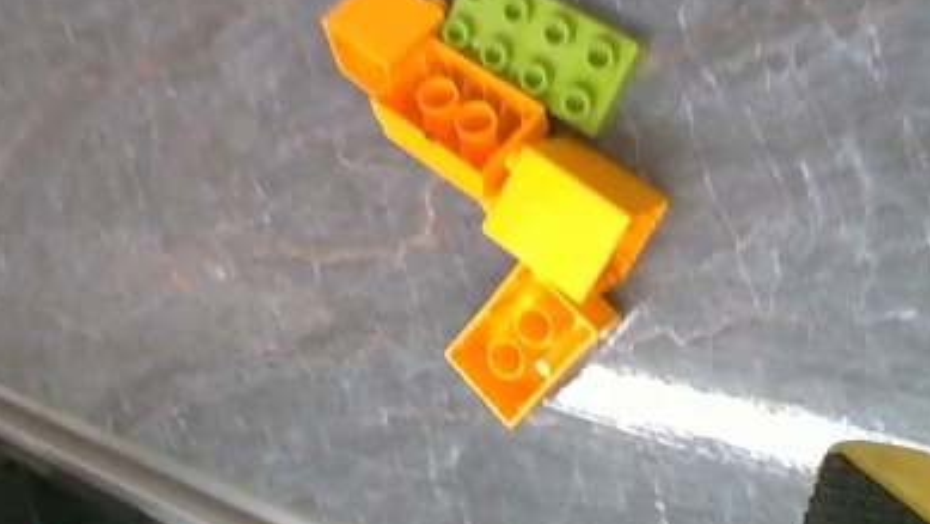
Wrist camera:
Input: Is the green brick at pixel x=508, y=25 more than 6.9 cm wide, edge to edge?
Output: no
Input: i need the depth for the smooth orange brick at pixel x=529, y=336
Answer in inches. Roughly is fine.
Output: 12 in
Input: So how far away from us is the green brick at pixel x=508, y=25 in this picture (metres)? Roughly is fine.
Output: 0.30 m
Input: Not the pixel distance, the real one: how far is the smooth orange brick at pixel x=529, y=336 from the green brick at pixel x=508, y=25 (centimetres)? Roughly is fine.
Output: 10 cm
